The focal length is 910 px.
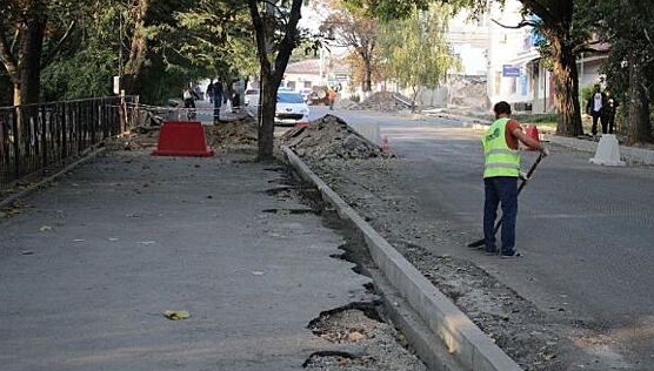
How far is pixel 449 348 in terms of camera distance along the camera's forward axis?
5923mm

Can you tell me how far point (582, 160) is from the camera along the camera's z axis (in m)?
22.6

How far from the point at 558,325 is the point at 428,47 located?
61.1m

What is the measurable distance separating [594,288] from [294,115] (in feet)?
105

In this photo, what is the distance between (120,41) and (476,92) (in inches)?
2052

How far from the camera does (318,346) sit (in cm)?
608

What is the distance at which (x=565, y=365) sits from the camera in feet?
18.1

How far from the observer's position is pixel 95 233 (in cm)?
1054

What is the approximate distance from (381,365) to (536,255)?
4.01m

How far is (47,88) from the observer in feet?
112

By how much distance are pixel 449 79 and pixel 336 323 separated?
72.3 m

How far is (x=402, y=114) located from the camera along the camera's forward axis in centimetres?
6498

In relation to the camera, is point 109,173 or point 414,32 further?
point 414,32

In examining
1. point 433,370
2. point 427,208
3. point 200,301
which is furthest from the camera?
point 427,208

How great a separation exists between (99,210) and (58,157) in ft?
18.2

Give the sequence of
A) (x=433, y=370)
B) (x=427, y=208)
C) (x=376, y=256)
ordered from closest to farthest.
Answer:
(x=433, y=370), (x=376, y=256), (x=427, y=208)

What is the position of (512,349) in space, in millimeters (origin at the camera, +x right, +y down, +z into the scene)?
(1198, 1061, 5900)

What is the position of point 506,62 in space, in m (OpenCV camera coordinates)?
(12.55, -8.60, 63.93)

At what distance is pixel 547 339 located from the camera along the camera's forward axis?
20.1 ft

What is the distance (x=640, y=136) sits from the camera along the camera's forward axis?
26290mm

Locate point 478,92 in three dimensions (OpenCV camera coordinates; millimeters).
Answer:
(13199, -8166, 79799)

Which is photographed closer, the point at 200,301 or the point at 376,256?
the point at 200,301
